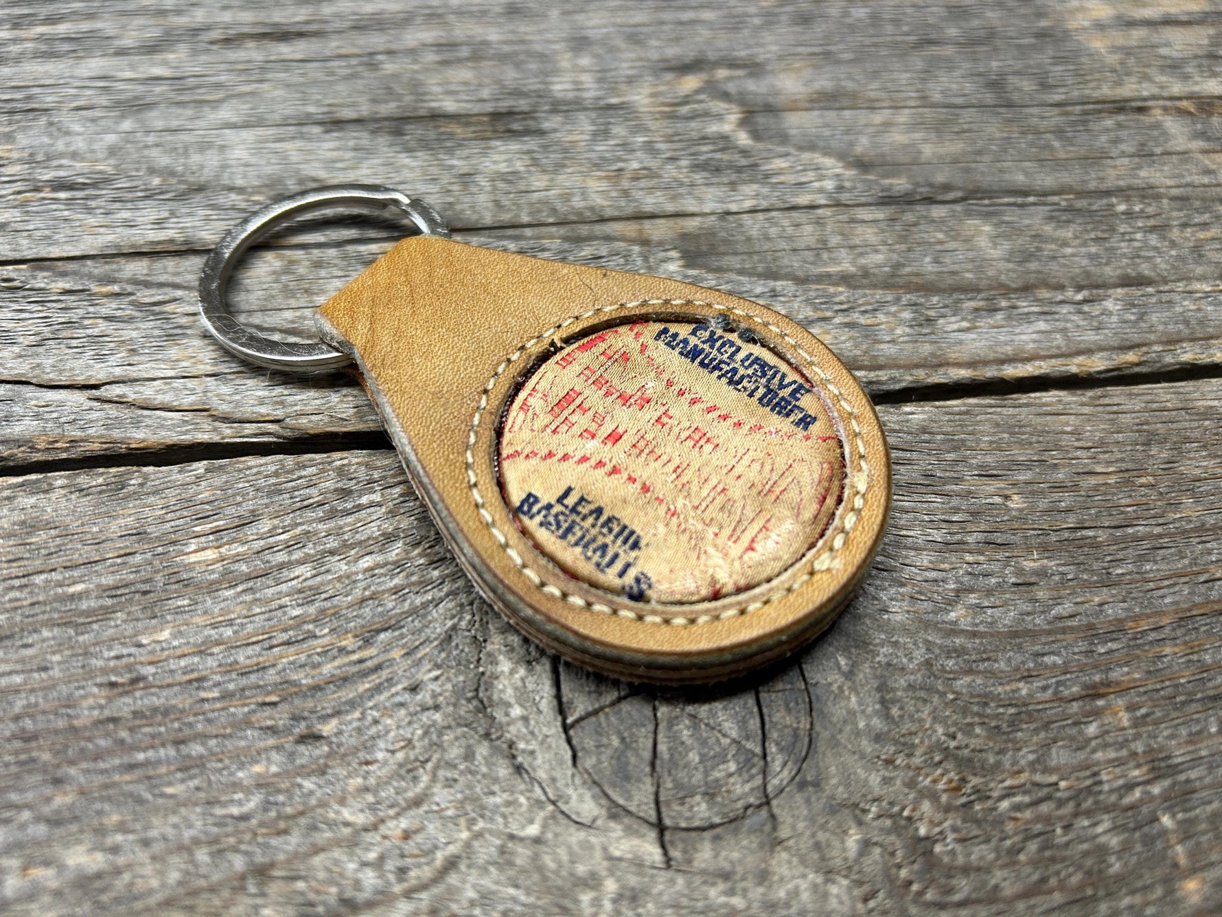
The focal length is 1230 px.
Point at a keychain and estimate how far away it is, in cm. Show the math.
Pixel: (600, 444)
Edge pixels: (224, 238), (859, 581)
Apparent span = sqrt((859 - 224)^2 + (581 - 238)^2) = 722 px
Real span: about 8.4 cm
Depth = focal length * real span / apparent span = 1230 * 8.4 / 722 = 14.3 cm
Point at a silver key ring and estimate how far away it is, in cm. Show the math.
Pixel: (258, 231)
Edge pixels: (216, 338), (393, 189)
Apparent span = sqrt((393 - 216)^2 + (338 - 189)^2) = 231 px
Real span: about 3.1 cm
Depth = focal length * real span / apparent span = 1230 * 3.1 / 231 = 16.5 cm
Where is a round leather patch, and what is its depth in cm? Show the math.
Pixel: (671, 460)
Edge pixels: (498, 450), (842, 470)
Apparent span = sqrt((842 - 498)^2 + (470 - 450)^2) = 345 px
Real span: about 3.9 cm
Depth = focal length * real span / apparent span = 1230 * 3.9 / 345 = 13.9 cm
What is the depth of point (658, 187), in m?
0.19
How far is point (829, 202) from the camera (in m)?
0.19
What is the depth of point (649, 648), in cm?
12.9
